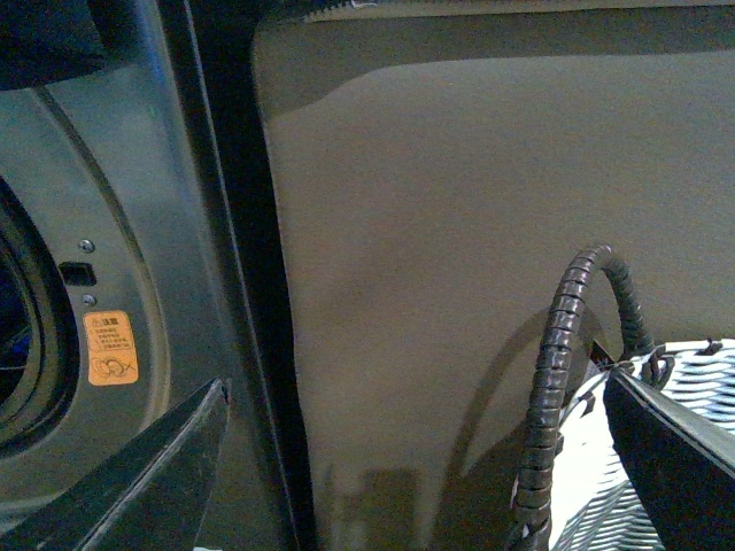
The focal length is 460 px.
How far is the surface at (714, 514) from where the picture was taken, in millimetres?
Around 73 millimetres.
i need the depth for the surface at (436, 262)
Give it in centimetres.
It's 26.4 centimetres away.
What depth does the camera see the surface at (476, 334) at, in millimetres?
The surface at (476, 334) sits about 284 millimetres away.
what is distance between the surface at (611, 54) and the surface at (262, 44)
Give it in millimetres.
The distance is about 164 millimetres.
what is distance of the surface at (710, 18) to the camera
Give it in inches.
Somewhere near 7.8 inches.
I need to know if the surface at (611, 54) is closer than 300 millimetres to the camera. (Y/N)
Y.
